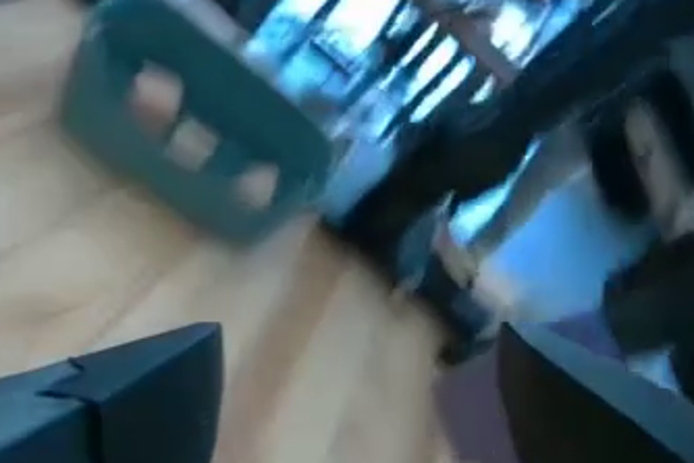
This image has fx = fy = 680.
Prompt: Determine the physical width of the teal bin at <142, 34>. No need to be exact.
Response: 0.18 m

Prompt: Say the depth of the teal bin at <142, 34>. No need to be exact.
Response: 0.53 m

